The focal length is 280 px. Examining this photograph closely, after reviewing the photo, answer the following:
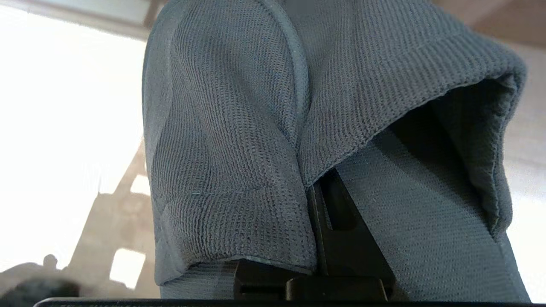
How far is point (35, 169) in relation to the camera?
1.566 feet

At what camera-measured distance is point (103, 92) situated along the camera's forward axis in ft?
1.569

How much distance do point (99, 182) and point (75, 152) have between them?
0.221ft

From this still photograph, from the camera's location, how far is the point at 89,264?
47.6cm

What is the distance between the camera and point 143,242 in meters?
0.477

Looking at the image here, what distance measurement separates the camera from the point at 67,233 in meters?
0.476

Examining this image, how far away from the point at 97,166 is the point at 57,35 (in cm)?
24.1

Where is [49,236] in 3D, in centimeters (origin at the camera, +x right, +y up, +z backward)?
(-39.2, -14.3, -47.6)

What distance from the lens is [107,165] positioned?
47.7cm

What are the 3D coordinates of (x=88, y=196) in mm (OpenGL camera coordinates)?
(-325, -74, -477)

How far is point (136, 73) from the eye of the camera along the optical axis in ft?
1.568

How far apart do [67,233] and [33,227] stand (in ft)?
0.199

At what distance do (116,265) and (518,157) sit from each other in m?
0.727

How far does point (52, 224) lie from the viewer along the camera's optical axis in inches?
18.76

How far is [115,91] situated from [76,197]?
0.650ft

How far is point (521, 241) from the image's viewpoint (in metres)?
0.474

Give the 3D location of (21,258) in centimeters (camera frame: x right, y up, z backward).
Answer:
(-44.1, -18.1, -47.6)

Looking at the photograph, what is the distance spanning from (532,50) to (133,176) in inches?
28.48
